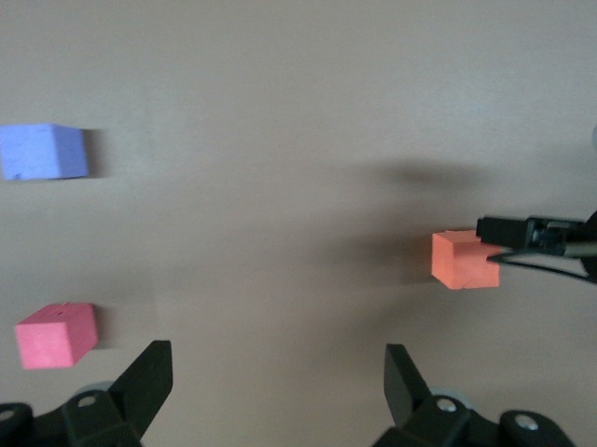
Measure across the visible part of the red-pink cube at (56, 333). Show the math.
Actual size ≈ 8.3 cm
Edges: (54, 304), (59, 367)
Size in the image = √((59 − 54)² + (367 − 304)²) = 63 px
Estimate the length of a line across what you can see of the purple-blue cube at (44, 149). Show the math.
Actual size ≈ 6.0 cm
Edges: (44, 124), (44, 179)
Size in the image = 179 − 124 = 55 px
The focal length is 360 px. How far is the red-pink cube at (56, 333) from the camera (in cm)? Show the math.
Depth = focal length × actual size / size in the image = 360 × 8.3 / 63 = 47.4 cm
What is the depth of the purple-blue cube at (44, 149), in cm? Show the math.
Depth = focal length × actual size / size in the image = 360 × 6.0 / 55 = 39.3 cm
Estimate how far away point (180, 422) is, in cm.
52.8
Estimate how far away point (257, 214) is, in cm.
47.4
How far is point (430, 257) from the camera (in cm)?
49.3
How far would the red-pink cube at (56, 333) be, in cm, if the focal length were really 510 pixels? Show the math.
Depth = focal length × actual size / size in the image = 510 × 8.3 / 63 = 67.2 cm
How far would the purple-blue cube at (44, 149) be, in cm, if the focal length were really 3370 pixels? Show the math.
Depth = focal length × actual size / size in the image = 3370 × 6.0 / 55 = 367.6 cm
